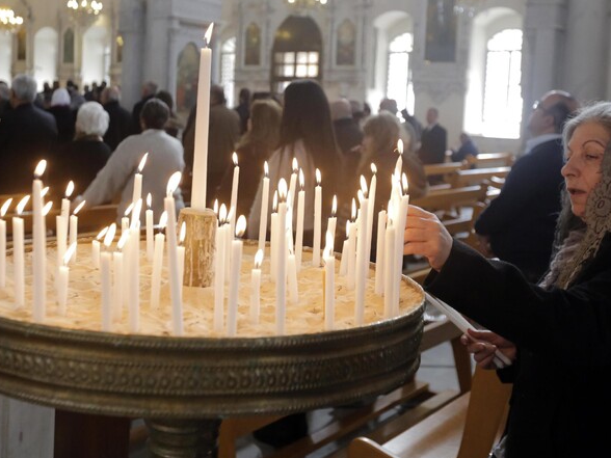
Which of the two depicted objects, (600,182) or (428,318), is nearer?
(600,182)

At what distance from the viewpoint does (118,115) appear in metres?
9.99

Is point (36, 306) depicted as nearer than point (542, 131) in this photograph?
Yes

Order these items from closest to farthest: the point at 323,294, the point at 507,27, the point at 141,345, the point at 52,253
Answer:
the point at 141,345 → the point at 323,294 → the point at 52,253 → the point at 507,27

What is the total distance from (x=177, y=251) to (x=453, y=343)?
3673 mm

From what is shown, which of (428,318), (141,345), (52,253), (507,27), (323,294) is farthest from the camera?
(507,27)

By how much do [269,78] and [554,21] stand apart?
8834mm

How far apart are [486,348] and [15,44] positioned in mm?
28486

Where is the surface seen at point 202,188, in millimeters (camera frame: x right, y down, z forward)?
(-182, -71, 1593)

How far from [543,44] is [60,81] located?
52.9ft

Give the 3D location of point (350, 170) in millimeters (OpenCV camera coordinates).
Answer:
(301, -389, 6080)

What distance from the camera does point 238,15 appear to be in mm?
23094

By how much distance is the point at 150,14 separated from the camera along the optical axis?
39.9 feet

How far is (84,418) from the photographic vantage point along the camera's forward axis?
3307 mm

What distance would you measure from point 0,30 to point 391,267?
28720mm

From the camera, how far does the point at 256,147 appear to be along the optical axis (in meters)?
5.00

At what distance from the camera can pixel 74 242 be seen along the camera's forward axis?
1625 mm

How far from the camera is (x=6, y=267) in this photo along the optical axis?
1714 mm

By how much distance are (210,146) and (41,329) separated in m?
6.85

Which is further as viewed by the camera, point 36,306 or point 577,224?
point 577,224

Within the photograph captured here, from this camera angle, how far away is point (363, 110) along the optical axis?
11.3 metres

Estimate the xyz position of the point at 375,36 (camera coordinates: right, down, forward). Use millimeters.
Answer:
(1666, -4571, 21626)

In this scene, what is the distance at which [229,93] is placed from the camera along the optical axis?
80.2 feet
